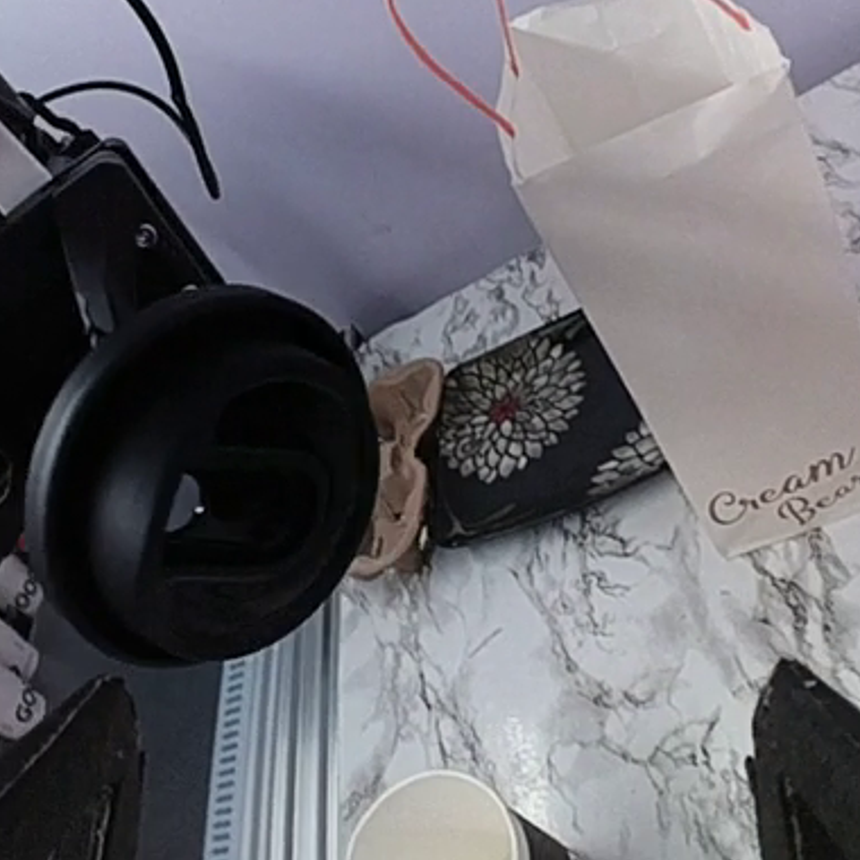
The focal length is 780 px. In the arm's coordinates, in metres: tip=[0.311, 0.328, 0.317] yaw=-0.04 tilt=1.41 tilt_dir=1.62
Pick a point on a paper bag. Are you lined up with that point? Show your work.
Paper bag: at (700, 247)
Spot straight below the gripper: below the picture
Gap right in the picture ≈ 0.061 m
Gap up in the picture ≈ 0.209 m
Picture right, in the arm's axes = (cos(yaw), sin(yaw)) = (cos(-0.04), sin(-0.04)) = (0.999, -0.040)
Picture up, in the arm's axes = (-sin(yaw), cos(yaw)) = (0.040, 0.999)
Move = gap right × picture right + gap up × picture up = 0.061 × (0.999, -0.040) + 0.209 × (0.040, 0.999) = (0.069, 0.206) m
New position = tip + move = (0.311, 0.328) + (0.069, 0.206) = (0.380, 0.534) m
Length of the move = √(0.069² + 0.206²) = 0.217 m
Lined up (within 0.02 m)? 0.217 ≥ 0.02, so no
